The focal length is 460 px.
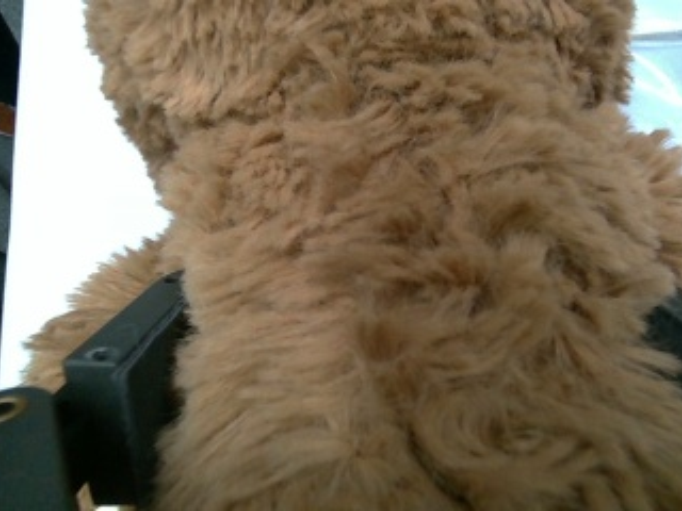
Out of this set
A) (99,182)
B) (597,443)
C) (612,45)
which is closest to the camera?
(597,443)

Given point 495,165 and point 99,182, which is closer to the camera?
point 495,165

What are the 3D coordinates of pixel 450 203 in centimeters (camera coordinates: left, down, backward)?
(-1.7, -0.8, -7.2)

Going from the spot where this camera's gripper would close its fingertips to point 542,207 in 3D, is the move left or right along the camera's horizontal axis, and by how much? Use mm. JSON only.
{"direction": "right", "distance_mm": 18}

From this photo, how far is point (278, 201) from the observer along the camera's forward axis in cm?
7.8

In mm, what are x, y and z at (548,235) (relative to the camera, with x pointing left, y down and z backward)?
(-33, -3, -72)

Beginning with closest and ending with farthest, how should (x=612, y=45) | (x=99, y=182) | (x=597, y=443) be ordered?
(x=597, y=443) < (x=612, y=45) < (x=99, y=182)

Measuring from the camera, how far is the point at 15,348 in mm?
162

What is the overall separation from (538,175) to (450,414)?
0.041m

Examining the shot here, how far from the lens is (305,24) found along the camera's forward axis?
0.081 metres

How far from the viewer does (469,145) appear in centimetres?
7.5

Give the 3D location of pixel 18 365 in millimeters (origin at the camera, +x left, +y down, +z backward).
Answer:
(108, 37, -158)

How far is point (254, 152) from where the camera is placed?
3.24 inches

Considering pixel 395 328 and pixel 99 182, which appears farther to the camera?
pixel 99 182

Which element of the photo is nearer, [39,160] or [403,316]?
[403,316]

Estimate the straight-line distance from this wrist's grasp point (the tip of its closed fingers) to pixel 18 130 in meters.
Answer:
0.170

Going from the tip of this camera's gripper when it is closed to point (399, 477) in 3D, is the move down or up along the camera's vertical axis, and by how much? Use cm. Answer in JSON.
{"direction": "down", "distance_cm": 2.0}

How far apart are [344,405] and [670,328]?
54 mm

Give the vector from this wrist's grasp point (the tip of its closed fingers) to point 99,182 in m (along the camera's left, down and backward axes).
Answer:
(0.106, -0.037, -0.069)

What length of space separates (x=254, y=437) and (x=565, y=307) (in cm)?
4.9

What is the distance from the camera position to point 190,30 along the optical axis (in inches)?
3.36

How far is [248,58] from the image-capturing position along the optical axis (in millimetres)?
84

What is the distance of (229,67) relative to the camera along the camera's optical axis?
0.085 metres

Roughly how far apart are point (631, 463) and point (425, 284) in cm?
3.6

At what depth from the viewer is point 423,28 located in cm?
7.9
